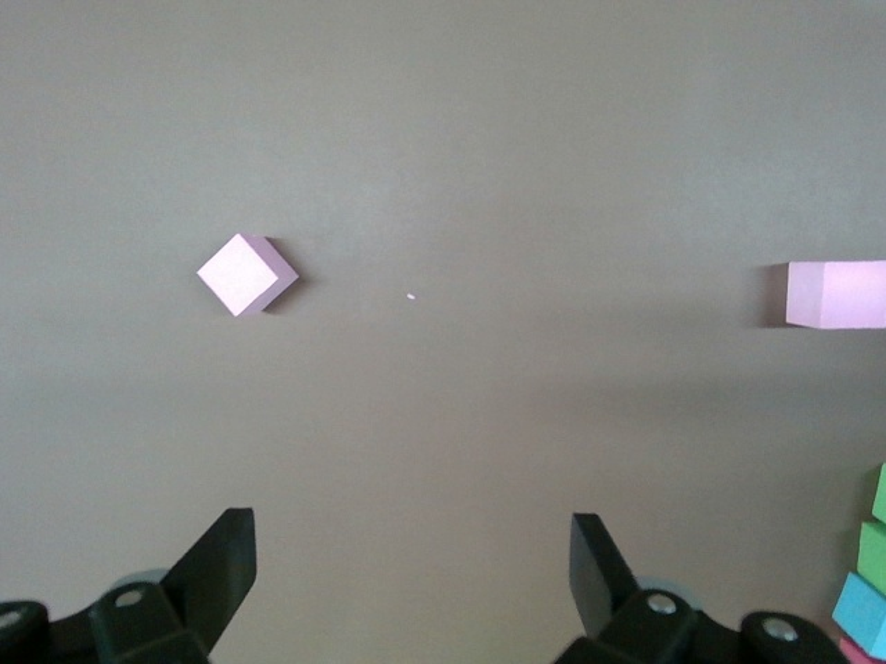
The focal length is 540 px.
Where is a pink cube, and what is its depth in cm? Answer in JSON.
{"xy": [247, 273], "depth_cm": 53.5}
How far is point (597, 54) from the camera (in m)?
0.535
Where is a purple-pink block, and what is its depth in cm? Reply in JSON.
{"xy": [835, 293], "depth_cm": 49.7}
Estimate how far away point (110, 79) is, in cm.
57.6
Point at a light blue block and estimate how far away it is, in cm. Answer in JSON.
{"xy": [860, 612], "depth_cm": 57.5}
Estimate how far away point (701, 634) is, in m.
0.101
